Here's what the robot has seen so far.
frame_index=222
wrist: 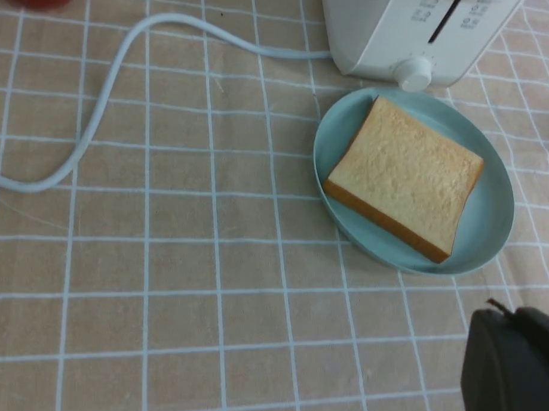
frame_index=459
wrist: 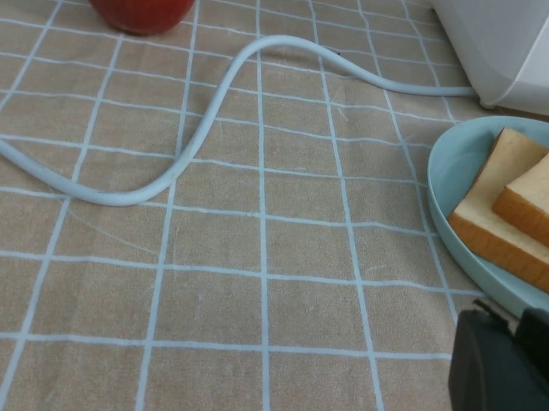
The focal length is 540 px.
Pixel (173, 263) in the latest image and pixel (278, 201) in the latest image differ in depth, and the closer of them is pixel (173, 263) in the latest image.
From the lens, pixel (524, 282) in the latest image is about 285 mm away.
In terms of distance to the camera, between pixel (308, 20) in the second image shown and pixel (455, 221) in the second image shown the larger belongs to pixel (308, 20) in the second image shown.
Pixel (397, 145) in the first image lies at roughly 432 mm from the camera.
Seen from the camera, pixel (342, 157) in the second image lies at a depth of 330 mm.
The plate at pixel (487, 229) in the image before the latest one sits 444 mm from the camera.
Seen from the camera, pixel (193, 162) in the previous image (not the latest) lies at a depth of 416 mm.
